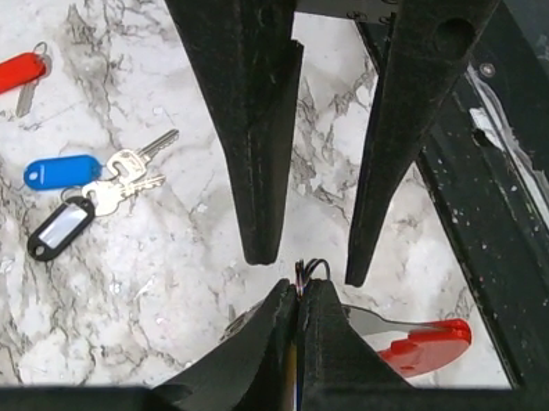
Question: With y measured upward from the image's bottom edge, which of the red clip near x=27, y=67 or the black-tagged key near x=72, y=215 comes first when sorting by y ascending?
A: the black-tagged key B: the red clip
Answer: A

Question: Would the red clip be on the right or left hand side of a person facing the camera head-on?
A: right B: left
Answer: A

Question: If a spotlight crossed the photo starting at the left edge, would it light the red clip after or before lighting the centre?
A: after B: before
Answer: B

